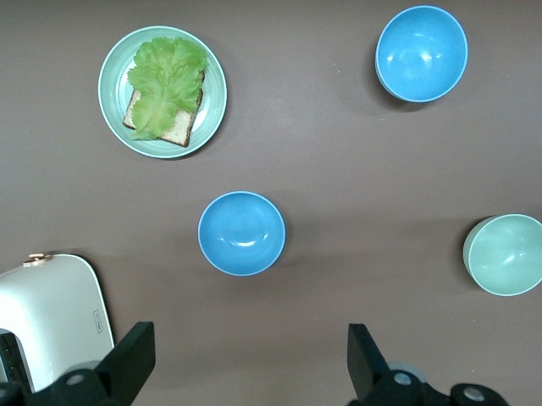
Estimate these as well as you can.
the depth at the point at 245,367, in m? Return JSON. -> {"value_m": 0.592}
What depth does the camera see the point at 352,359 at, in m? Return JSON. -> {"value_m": 0.140}
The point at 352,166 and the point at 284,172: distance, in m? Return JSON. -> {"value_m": 0.115}
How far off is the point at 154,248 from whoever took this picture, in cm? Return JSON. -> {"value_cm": 56.4}
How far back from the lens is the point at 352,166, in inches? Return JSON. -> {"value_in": 21.5}
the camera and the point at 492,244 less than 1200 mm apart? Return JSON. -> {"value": true}
